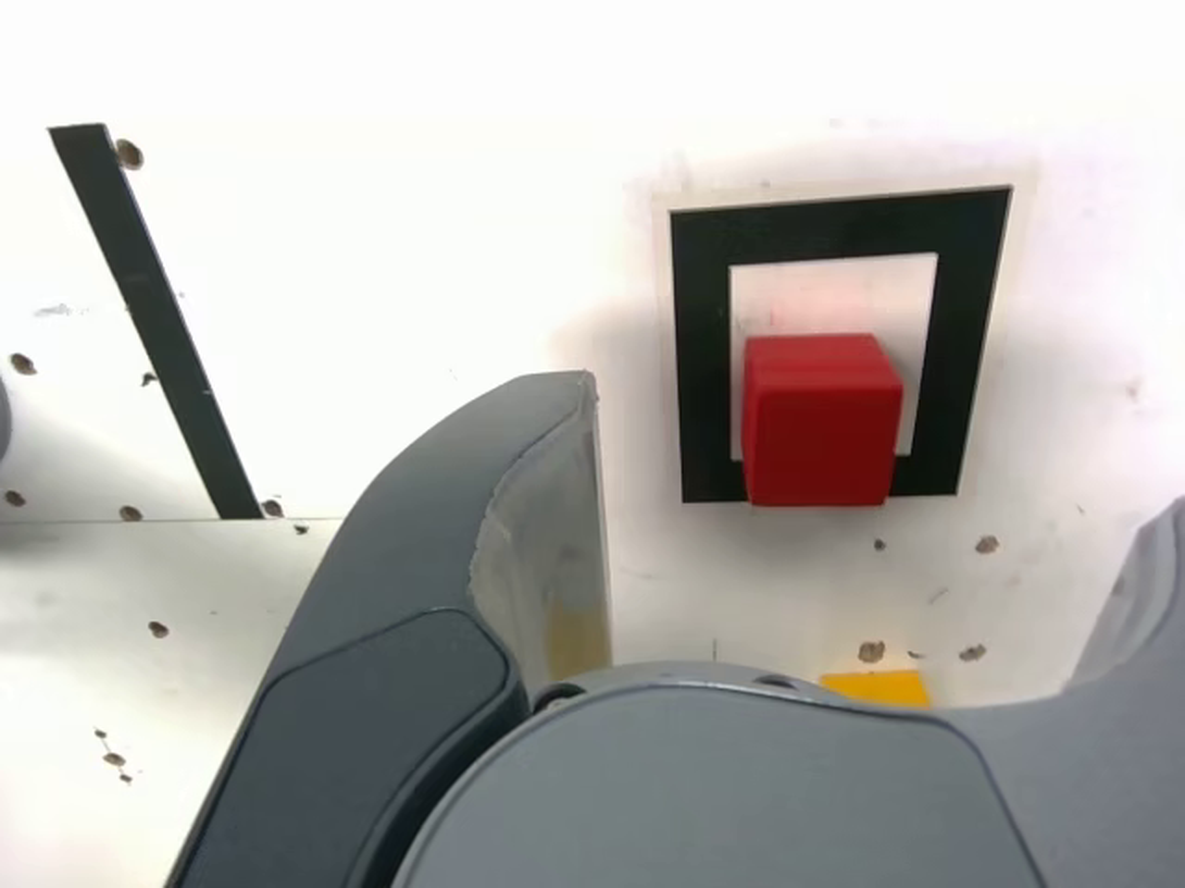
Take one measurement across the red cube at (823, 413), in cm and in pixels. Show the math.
True size: about 5.2 cm
Edges: (823, 335), (823, 504)
Size in the image = 504 - 335 = 169 px
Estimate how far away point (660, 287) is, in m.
0.229
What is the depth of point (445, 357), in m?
0.249
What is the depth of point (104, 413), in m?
0.276
